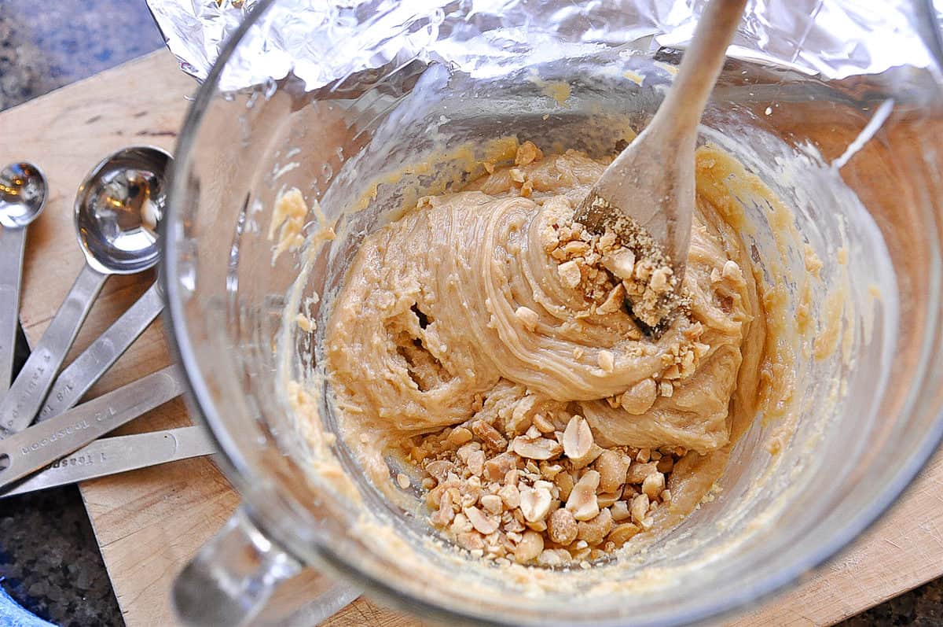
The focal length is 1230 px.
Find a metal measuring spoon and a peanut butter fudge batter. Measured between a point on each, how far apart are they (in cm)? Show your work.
Metal measuring spoon: pixel (102, 353), depth ≈ 49.8 cm
Peanut butter fudge batter: pixel (545, 364), depth ≈ 46.1 cm
Gap in the image plane ≈ 17.7 cm
Depth gap = 49.8 − 46.1 = 3.7 cm
Straight-line distance = √(gap in the image plane² + depth gap²) = √(17.7² + 3.7²) = 18.1 cm
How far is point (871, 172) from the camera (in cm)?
43.5
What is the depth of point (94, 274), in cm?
50.4
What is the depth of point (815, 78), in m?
0.451
